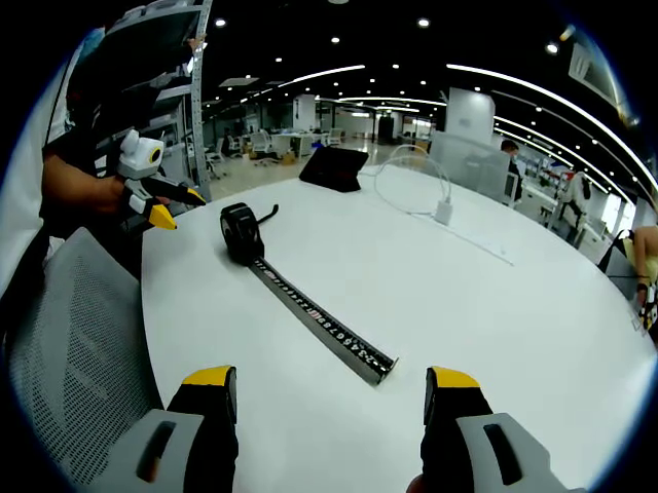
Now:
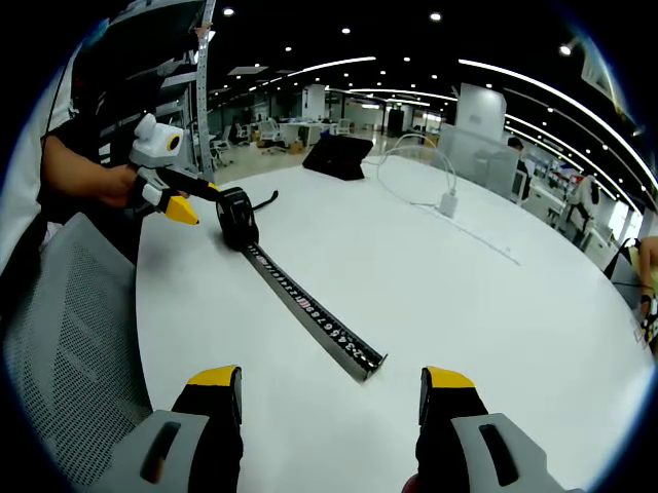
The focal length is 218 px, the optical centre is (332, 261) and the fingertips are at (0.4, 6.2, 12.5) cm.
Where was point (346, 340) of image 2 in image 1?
[359, 347]
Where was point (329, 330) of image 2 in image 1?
[341, 339]
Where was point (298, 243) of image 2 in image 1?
[303, 257]
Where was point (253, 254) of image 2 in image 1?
[260, 268]
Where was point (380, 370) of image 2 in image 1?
[392, 373]
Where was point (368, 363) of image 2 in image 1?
[381, 368]
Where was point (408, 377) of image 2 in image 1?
[417, 378]
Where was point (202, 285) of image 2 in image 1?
[208, 298]
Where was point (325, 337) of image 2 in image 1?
[338, 345]
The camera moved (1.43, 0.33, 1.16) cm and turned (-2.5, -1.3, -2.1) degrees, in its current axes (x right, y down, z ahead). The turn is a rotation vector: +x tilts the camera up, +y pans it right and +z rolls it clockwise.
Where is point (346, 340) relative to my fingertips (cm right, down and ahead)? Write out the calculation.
Same point in image 1: (359, 347)
Lens distortion: small
With the camera's turn undone = (359, 347) rotated by (2.5, 1.3, 2.1) degrees = (361, 337)
Shift in x = 361 - 346 = 15 px
Pixels from centre = 361 - 332 = 29 px
Depth = (focal length * move right - pixels from centre * move ahead) / shift = (218 * 1.43 - 29 * 1.16) / 15 = (311.74 - 33.64) / 15 = 278.1 / 15 = 18.5 cm
Right of the camera ~ 1.3 cm
Down from the camera ~ 7.1 cm
From the fingertips = (right, down, depth) - fingertips = (1.3, 7.1, 18.5) - (0.4, 6.2, 12.5) = (0.9, 0.9, 6.0) cm
Between the fingers? no
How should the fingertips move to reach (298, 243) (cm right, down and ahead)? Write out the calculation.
Same point in image 1: (303, 257)
Lens distortion: small
With the camera's turn undone = (303, 257) rotated by (2.5, 1.3, 2.1) degrees = (308, 247)
Shift in x = 308 - 298 = 10 px
Pixels from centre = 308 - 332 = -24 px
Depth = (focal length * move right - pixels from centre * move ahead) / shift = (218 * 1.43 - (-24) * 1.16) / 10 = (311.74 - (-27.84)) / 10 = 339.58 / 10 = 34.0 cm
Right of the camera = (x - centre x) * depth / focal length = (298 - 332) * 34.0 / 218 = -5.3 cm
Down from the camera = (y - centre y) * depth / focal length = (243 - 261) * 34.0 / 218 = -2.8 cm
From the fingertips = (right, down, depth) - fingertips = (-5.3, -2.8, 34.0) - (0.4, 6.2, 12.5) = (-5.7, -9.0, 21.5) cm
Between the fingers? no
